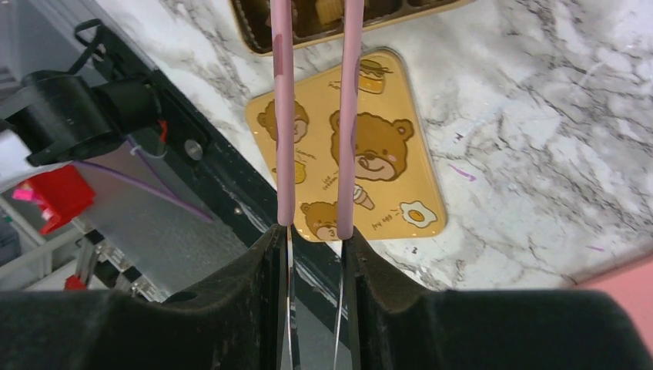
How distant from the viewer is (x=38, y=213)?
1.679 metres

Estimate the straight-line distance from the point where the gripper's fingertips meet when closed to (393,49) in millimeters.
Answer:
190

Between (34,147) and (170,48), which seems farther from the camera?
(170,48)

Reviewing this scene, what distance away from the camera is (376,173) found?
328 millimetres

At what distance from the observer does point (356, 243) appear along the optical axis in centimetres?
11.3

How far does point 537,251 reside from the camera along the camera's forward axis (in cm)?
29.9

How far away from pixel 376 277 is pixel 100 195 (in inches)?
28.64

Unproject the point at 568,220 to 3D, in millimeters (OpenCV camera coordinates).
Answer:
(199, 28, 274)

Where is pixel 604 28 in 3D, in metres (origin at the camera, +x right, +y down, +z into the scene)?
(0.174, -0.100, 0.209)

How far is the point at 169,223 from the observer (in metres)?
0.576

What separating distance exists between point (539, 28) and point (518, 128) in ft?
0.233

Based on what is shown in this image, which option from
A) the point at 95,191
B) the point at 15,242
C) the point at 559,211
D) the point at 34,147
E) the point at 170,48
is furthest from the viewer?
the point at 15,242

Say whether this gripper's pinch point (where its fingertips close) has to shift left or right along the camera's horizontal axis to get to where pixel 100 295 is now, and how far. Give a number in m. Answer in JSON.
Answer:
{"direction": "left", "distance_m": 0.018}

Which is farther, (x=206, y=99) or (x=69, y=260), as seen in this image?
(x=69, y=260)

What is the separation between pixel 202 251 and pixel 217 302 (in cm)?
55.1

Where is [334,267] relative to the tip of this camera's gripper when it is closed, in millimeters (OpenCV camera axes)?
(13, 85, 283)

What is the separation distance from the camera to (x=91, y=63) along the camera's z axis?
452 mm

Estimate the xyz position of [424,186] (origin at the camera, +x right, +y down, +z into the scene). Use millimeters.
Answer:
(89, -1, 308)

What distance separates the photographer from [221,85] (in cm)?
37.5

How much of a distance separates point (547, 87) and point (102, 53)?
1.650 feet

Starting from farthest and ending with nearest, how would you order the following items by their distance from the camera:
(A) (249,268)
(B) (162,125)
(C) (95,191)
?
1. (C) (95,191)
2. (B) (162,125)
3. (A) (249,268)

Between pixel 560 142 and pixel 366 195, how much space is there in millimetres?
171

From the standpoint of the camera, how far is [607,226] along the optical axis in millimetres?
263

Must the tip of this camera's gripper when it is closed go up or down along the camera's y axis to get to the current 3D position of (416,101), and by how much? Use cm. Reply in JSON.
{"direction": "up", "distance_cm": 9.2}

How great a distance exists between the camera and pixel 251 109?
35.7cm

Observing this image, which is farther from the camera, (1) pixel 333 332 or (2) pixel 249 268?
(1) pixel 333 332

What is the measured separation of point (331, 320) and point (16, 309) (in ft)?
1.618
